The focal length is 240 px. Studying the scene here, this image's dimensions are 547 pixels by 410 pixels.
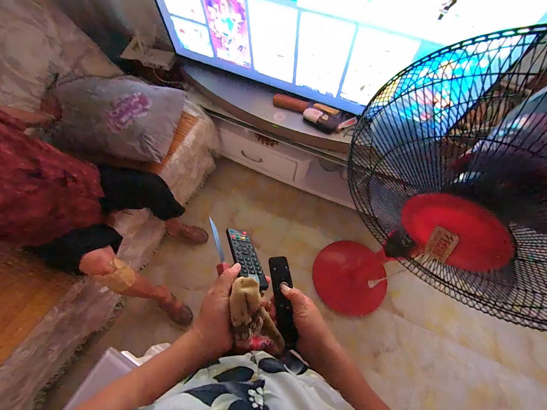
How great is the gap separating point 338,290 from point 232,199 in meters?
0.802

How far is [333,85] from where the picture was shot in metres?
1.024

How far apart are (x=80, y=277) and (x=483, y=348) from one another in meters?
1.980

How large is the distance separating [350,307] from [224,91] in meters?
1.345

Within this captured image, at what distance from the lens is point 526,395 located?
1.112 m

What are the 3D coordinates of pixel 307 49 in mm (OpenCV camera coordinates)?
(137, -615, 932)

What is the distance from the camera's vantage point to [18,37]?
0.994m

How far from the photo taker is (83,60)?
3.889 feet

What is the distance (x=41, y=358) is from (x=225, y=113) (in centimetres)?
131.2

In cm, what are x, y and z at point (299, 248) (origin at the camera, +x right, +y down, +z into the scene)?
(15.4, 26.1, 140.5)

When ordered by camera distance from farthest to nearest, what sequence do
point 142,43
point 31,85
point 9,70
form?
point 142,43 → point 31,85 → point 9,70

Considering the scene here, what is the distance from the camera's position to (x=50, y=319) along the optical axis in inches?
33.14

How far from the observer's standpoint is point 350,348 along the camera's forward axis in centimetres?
120.9

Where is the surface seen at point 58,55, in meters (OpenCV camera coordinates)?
(-1.024, -0.709, 1.117)

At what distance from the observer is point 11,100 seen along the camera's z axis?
1031 millimetres

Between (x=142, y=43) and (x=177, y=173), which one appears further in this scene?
(x=142, y=43)

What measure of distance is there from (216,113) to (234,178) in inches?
15.02

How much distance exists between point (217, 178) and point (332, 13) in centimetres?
95.9

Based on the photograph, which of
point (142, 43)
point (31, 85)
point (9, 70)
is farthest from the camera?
point (142, 43)

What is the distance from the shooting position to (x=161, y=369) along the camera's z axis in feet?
0.923

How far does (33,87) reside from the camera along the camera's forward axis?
1065 mm

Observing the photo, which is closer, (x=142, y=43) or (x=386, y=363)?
(x=386, y=363)

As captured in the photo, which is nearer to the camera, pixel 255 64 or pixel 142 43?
pixel 255 64
